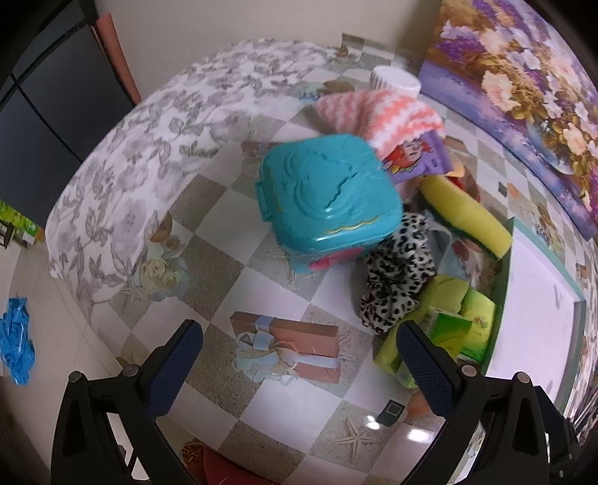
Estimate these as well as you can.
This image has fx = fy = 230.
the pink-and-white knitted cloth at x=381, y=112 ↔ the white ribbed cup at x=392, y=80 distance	5 cm
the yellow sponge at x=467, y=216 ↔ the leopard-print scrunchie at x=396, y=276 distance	8 cm
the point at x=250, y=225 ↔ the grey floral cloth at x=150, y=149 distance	23 cm
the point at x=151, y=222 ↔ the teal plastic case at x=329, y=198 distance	21 cm
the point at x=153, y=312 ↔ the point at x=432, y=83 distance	55 cm
